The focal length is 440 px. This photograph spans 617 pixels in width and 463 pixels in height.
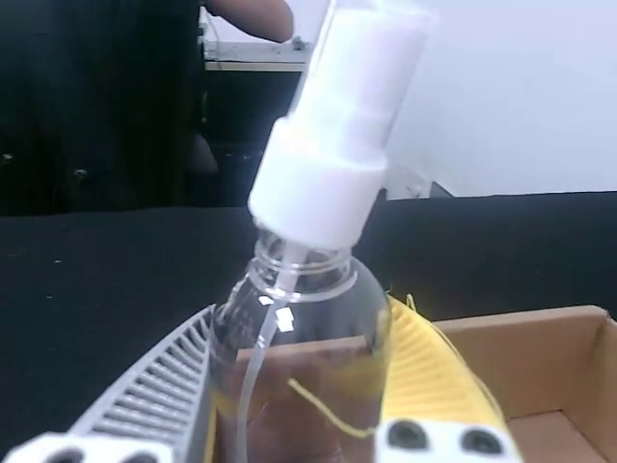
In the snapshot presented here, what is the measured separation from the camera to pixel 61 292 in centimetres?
26.4

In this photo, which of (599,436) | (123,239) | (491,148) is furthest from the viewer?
(491,148)

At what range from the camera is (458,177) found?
1.288 m

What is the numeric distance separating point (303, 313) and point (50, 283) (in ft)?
0.778

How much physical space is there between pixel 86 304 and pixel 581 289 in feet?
1.038

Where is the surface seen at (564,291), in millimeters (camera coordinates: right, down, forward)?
(178, 44, 293)

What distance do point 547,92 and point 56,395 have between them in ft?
3.493

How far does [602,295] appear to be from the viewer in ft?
0.952

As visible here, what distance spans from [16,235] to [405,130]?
141.0 centimetres

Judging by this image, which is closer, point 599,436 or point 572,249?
point 599,436

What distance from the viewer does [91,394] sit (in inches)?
7.87

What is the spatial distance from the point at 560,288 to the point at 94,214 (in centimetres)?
35.0

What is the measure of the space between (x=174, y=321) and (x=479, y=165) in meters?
1.125

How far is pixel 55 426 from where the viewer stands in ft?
0.604

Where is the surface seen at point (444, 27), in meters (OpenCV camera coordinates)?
(0.428, -0.576, 1.276)

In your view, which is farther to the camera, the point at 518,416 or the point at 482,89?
the point at 482,89

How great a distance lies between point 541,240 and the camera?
14.09 inches

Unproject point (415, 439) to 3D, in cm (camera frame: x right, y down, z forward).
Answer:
(2.0, 3.7, 7.5)

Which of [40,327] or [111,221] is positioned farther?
[111,221]

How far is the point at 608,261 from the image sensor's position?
13.06 inches

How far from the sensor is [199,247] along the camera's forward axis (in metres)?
0.319

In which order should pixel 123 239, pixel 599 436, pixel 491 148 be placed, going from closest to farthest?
pixel 599 436 < pixel 123 239 < pixel 491 148

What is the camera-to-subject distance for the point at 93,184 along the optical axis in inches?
21.53
